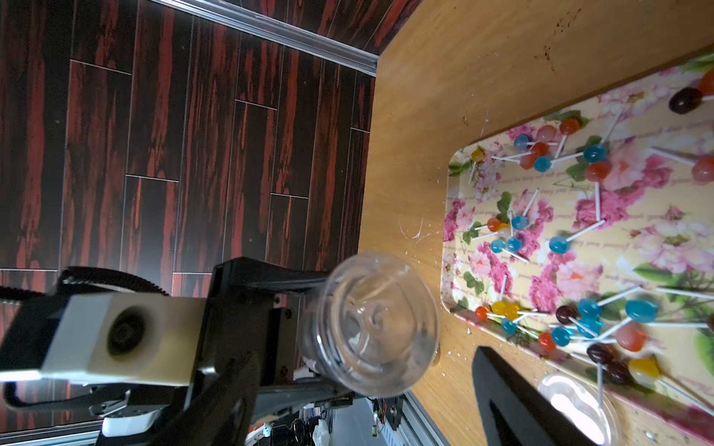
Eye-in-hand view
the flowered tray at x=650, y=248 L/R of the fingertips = right
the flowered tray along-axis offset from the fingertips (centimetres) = 9
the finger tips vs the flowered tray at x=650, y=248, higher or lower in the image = lower
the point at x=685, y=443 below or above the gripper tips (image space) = below
